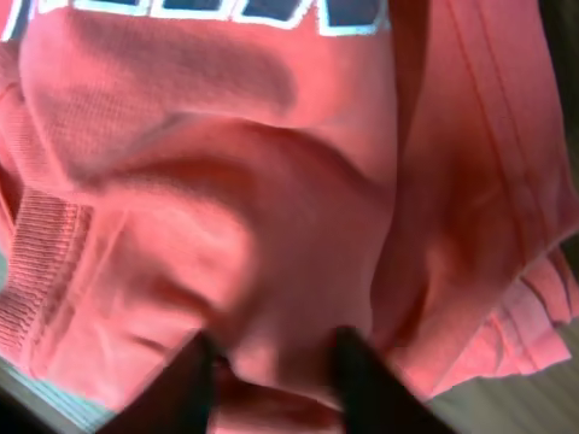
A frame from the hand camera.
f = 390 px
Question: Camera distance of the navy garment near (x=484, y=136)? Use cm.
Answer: not in this picture

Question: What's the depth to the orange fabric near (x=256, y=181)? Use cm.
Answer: 7.9

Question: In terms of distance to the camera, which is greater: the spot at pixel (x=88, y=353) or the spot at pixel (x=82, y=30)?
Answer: spot at pixel (x=88, y=353)

